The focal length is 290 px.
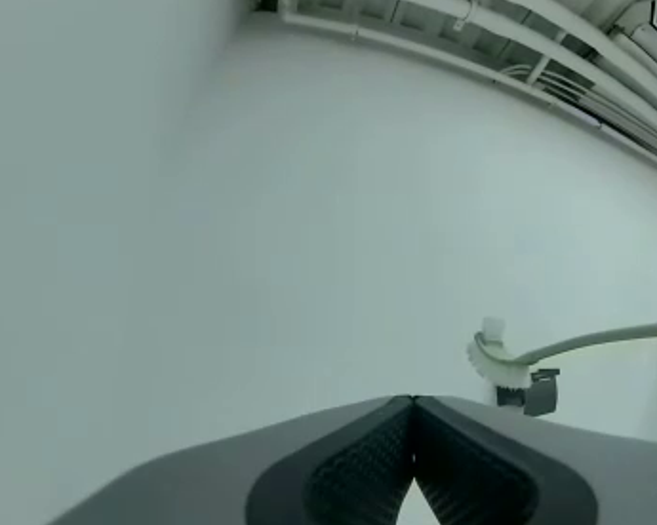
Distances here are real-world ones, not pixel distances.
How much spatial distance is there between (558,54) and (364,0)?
3.567 feet

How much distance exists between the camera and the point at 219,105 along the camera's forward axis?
38.45 inches

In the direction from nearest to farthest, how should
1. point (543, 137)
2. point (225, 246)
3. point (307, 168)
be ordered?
1. point (225, 246)
2. point (307, 168)
3. point (543, 137)

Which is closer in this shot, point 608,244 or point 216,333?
point 216,333

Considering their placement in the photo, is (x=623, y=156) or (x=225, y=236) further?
(x=623, y=156)

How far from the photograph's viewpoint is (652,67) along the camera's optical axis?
790mm

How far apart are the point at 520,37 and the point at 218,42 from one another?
1.34 meters

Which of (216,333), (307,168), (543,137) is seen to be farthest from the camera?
(543,137)

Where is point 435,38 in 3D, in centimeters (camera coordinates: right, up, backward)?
(53.7, 133.1, -134.9)

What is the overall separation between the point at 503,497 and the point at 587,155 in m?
1.91

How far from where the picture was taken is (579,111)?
1176 millimetres

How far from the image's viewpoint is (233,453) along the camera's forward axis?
0.07m

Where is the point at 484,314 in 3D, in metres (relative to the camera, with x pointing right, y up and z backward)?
(0.470, -0.168, -0.785)

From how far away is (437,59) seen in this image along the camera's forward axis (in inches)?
48.78

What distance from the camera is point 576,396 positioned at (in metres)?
0.69

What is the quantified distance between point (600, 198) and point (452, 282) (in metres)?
1.11

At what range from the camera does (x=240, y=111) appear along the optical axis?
976 millimetres

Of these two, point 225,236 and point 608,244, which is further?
point 608,244

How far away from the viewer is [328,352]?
729 millimetres

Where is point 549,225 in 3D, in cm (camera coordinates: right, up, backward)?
(88.2, 15.5, -93.0)

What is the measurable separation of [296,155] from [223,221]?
31.2cm

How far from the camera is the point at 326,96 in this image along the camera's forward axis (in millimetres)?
1040

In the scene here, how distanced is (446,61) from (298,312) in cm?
135.2
